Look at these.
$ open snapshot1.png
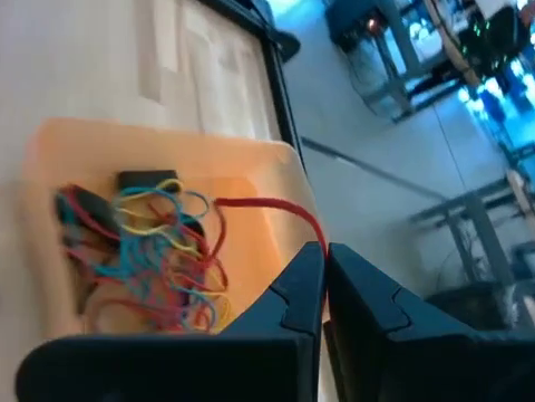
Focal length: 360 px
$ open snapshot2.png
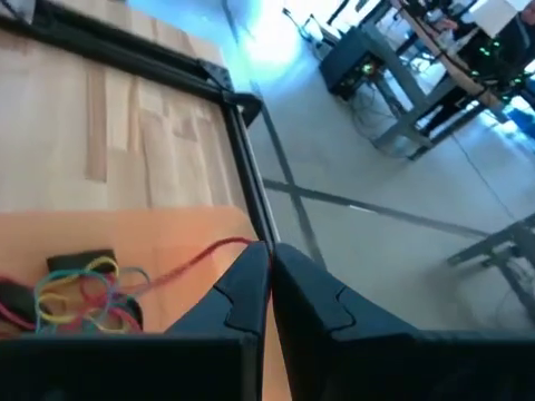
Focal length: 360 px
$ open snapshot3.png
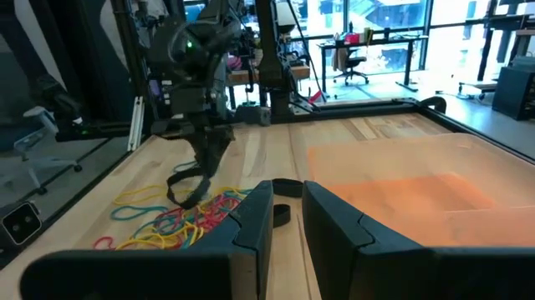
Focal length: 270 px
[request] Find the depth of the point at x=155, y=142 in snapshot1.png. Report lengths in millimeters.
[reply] 292 mm.
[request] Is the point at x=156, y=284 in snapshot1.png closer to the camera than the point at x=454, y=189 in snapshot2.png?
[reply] Yes.
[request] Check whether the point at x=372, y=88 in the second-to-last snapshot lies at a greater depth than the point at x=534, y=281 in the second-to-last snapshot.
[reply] Yes.
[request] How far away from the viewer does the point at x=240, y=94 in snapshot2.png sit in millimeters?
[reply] 581 mm.
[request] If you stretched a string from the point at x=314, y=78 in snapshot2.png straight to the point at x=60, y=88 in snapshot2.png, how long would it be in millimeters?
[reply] 3087 mm.
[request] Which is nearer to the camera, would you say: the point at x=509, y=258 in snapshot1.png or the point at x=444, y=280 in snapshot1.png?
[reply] The point at x=509, y=258 in snapshot1.png.
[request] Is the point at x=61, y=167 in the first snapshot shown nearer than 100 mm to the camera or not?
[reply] No.
